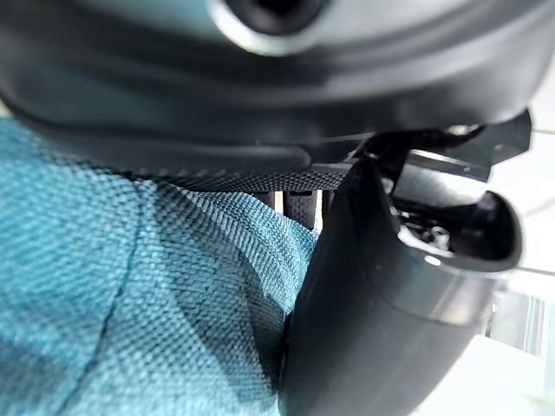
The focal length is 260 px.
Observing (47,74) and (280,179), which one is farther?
(280,179)

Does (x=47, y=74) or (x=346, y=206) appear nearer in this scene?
(x=47, y=74)

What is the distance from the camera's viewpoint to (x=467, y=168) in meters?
0.064

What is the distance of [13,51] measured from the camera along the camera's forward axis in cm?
4.2

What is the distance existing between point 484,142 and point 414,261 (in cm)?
3.8

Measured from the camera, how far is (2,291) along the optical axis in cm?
4.3

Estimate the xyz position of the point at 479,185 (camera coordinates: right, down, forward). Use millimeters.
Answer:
(46, -8, 64)

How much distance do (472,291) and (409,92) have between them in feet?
0.132

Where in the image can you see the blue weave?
(130, 303)

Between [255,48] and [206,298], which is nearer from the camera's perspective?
[255,48]

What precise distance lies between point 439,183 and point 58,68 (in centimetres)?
8.1

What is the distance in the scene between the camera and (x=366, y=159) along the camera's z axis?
0.067 m

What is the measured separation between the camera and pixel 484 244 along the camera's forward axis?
0.065m

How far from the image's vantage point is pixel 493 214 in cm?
6.6

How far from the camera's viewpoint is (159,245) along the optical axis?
0.208 ft

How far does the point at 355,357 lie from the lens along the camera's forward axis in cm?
6.4

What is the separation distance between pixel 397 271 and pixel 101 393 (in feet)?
0.195

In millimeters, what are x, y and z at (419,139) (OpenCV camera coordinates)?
(32, -19, 64)
